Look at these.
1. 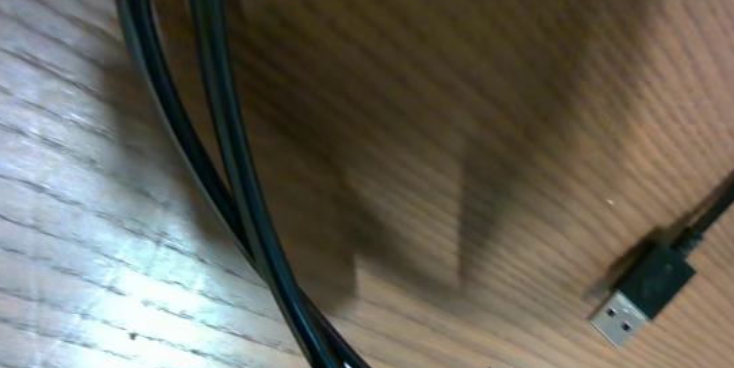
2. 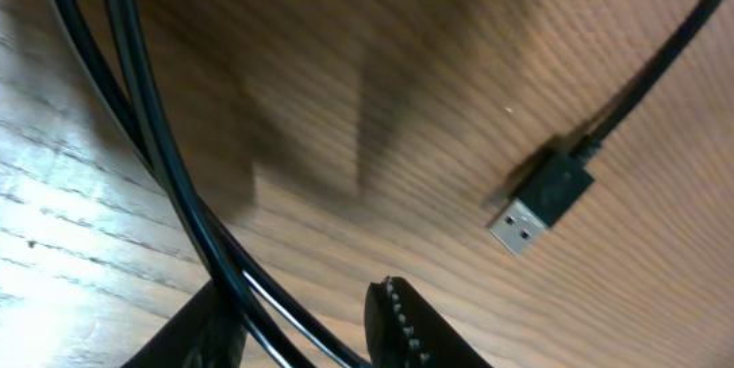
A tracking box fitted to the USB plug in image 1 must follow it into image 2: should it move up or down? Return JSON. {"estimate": "up"}
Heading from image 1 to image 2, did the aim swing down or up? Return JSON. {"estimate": "down"}
